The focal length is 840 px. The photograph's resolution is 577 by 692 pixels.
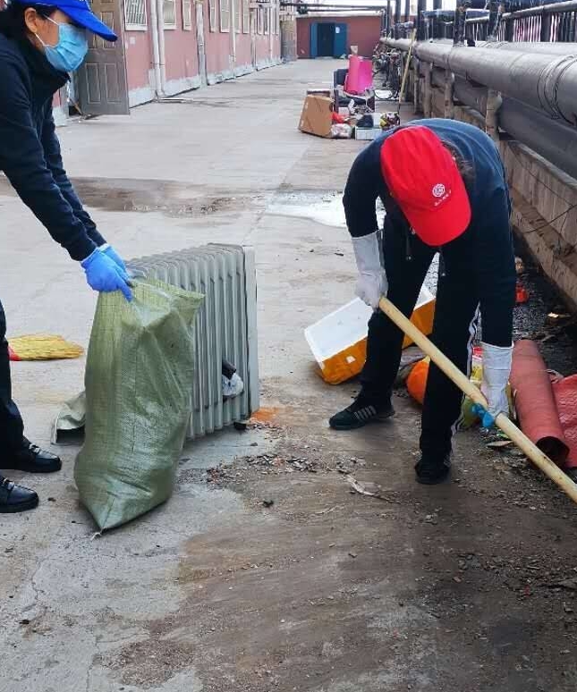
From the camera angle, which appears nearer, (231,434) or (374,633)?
(374,633)

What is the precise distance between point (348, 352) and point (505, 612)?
1870 mm

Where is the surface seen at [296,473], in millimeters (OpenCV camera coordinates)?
(32, 500, 3298)

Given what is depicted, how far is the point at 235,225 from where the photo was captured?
23.8ft

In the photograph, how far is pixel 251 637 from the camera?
7.67ft

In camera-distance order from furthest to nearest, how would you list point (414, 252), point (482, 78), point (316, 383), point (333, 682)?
point (482, 78), point (316, 383), point (414, 252), point (333, 682)

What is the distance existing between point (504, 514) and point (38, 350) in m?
2.51

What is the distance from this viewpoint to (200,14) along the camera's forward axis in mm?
25276

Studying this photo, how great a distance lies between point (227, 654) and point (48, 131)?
1.89 metres

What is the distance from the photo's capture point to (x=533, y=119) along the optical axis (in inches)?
251

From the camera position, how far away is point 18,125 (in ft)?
8.39

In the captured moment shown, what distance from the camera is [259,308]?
5209mm

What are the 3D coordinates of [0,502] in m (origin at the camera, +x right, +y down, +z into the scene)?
(-1.01, 0.55, 2.94)

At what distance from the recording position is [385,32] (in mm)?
32118

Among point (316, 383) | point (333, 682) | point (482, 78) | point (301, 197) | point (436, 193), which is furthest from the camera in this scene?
point (301, 197)

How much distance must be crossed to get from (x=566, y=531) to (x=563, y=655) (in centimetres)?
72

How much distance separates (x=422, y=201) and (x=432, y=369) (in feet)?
2.83

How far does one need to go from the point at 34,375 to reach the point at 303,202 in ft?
15.5

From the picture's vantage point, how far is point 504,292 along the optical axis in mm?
2927

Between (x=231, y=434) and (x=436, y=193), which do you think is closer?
(x=436, y=193)

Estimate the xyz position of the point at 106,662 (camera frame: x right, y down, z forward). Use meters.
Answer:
(-0.48, 0.84, 2.22)

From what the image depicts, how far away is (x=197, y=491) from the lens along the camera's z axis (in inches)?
124

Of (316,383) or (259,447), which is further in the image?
(316,383)
